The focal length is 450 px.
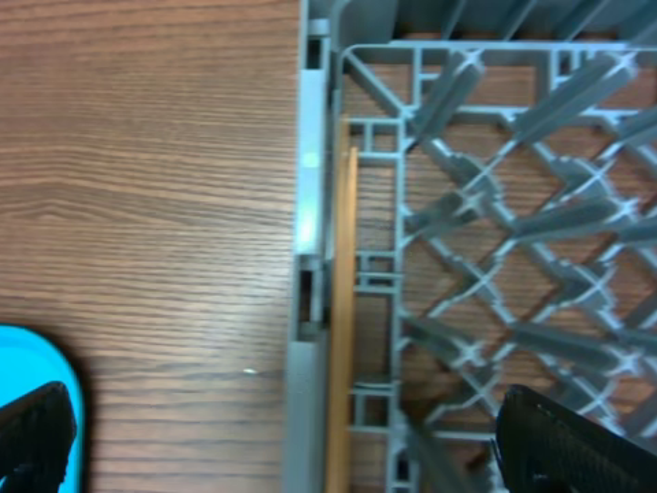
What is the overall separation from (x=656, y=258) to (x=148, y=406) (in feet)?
0.941

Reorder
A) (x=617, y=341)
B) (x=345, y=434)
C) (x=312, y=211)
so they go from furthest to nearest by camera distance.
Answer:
(x=617, y=341) > (x=345, y=434) > (x=312, y=211)

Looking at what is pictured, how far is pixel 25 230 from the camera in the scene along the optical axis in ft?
0.832

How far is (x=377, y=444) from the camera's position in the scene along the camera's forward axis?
0.795 feet

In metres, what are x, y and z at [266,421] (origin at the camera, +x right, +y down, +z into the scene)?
(-0.035, 0.098, 0.247)

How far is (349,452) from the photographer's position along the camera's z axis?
0.241m

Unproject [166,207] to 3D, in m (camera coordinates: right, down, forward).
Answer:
(-0.097, -0.023, 0.255)

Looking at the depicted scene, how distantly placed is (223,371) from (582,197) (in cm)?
21.9

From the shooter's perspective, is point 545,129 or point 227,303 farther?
point 227,303

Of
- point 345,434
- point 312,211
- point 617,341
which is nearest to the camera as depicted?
point 312,211

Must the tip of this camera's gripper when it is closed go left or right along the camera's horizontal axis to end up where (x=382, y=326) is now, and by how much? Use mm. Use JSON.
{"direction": "right", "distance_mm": 39}

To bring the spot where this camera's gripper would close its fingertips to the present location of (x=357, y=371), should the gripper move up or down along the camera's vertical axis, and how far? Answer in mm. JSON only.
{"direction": "down", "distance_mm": 34}

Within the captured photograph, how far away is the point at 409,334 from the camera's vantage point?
24.9 cm

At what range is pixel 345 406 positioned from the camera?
0.221m

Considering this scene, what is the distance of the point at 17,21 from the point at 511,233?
1.076ft

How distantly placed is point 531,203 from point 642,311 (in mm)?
80

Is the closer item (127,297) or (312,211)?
(312,211)

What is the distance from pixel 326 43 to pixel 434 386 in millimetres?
183

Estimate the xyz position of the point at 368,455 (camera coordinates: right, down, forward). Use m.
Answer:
(0.021, 0.112, 0.242)

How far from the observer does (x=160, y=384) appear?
0.248m

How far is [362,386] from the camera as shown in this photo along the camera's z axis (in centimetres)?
23.3

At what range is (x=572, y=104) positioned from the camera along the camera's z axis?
0.198 meters

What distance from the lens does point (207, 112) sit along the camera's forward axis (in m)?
0.260

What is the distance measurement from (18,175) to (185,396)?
0.171 meters

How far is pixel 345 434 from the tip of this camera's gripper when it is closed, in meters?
0.141

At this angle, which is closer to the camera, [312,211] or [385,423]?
[312,211]

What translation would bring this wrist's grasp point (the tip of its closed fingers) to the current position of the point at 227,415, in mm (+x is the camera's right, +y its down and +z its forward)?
(-47, 61, 153)
